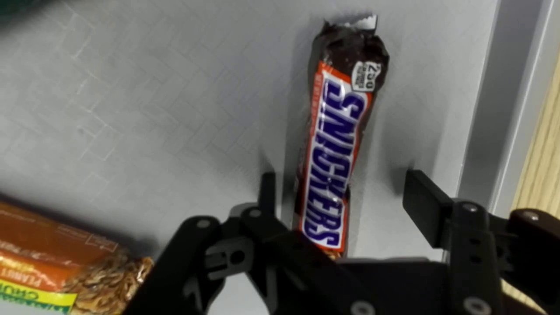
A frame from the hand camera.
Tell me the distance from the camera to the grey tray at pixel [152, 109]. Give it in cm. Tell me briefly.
I'd say 14.7 cm.
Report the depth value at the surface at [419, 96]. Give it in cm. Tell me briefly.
Depth: 15.6 cm.
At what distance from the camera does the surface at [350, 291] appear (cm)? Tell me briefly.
7.6 cm or so.
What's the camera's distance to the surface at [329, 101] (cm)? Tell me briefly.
Somewhere near 12.2 cm.
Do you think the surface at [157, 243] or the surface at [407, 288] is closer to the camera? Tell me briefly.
The surface at [407, 288] is in front.
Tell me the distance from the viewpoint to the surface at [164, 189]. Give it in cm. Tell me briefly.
Approximately 16.4 cm.
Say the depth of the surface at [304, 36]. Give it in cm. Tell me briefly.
It's 14.1 cm away.
